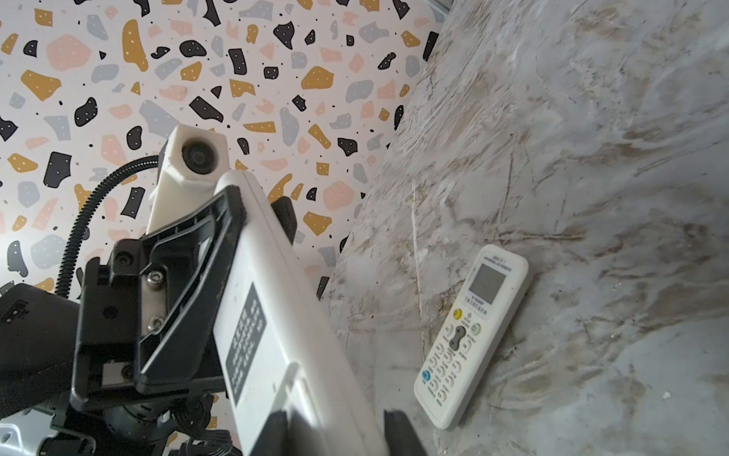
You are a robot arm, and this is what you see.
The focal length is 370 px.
[request] Point to the matt black label, then give the depth in inches.
[reply] [246, 344], 5 inches
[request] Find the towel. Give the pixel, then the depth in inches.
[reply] I can't spot any towel.
